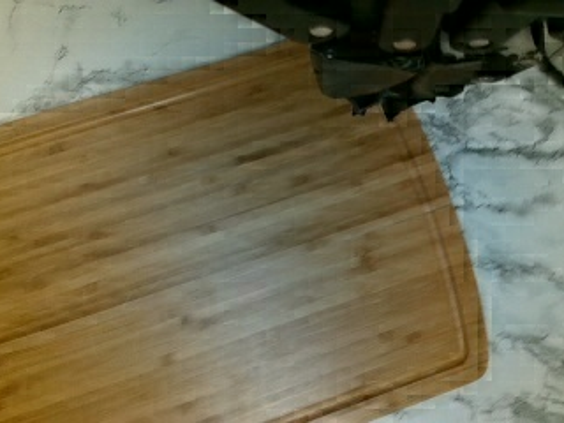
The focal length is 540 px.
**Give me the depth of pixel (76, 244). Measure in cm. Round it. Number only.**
41

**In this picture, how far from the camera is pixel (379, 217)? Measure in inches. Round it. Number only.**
17

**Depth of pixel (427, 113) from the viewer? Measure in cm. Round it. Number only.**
46

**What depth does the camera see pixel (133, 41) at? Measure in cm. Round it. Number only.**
46

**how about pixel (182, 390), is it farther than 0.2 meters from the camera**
yep

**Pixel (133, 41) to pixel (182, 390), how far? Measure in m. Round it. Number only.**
0.28

